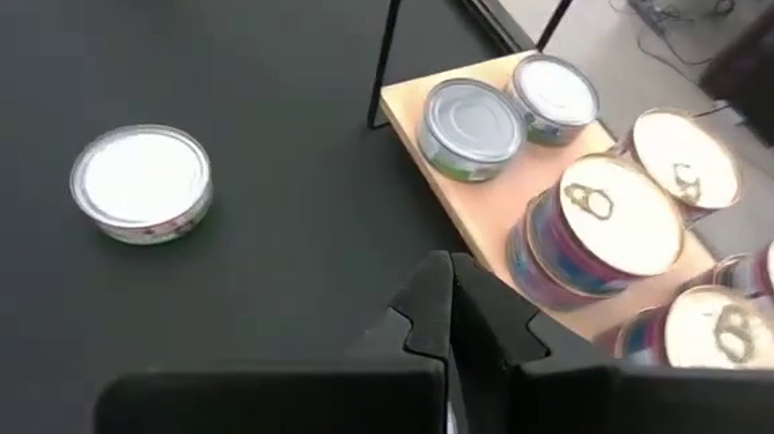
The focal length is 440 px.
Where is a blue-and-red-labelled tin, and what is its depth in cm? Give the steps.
Pixel: (605, 219)
Endpoints: (557, 184), (652, 275)
Apparent span = √((652 − 557)² + (275 − 184)²) = 132 px
Physical span ≈ 7.4 cm
Distance = focal length × physical span ÷ apparent span = 440 × 7.4 ÷ 132 = 24.7 cm
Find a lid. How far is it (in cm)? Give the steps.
Pixel: (470, 116)
Endpoints: (427, 97), (522, 144)
Apparent span = √((522 − 427)² + (144 − 97)²) = 106 px
Physical span ≈ 8.4 cm
Distance = focal length × physical span ÷ apparent span = 440 × 8.4 ÷ 106 = 34.9 cm
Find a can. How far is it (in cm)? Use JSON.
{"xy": [140, 181], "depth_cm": 30.4}
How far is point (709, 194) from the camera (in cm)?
29.5
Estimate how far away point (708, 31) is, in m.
2.27
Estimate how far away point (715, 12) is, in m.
2.28
